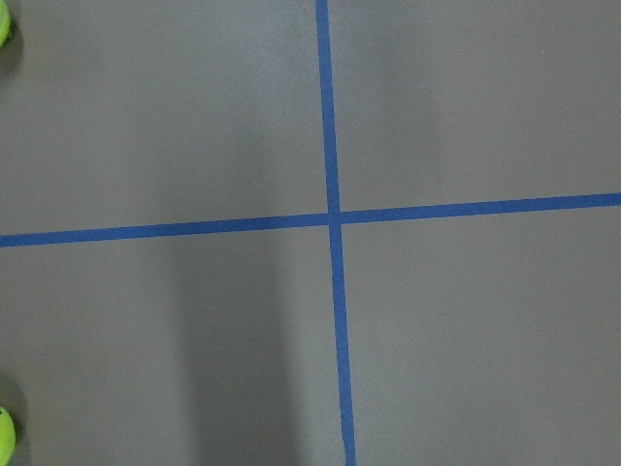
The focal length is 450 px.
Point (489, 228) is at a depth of 364 millimeters.
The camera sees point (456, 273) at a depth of 365 millimeters.
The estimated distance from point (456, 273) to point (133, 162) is 285 millimeters.
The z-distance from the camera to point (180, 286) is 377 millimeters.
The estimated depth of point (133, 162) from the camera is 380 millimeters.
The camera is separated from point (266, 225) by 374 millimeters.
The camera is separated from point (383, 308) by 368 millimeters.
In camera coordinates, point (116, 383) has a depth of 379 millimeters.
